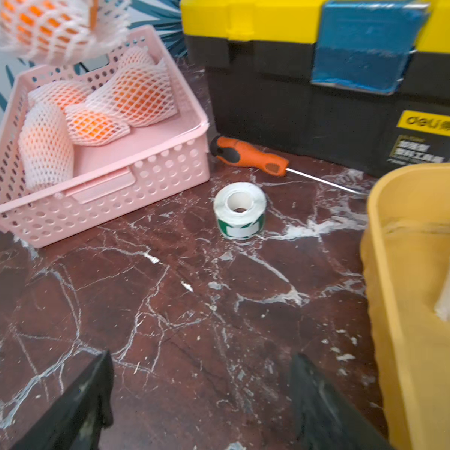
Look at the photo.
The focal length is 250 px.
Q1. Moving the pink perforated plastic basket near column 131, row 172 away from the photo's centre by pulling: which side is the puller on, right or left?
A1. left

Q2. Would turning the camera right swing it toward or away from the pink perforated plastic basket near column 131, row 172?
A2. away from

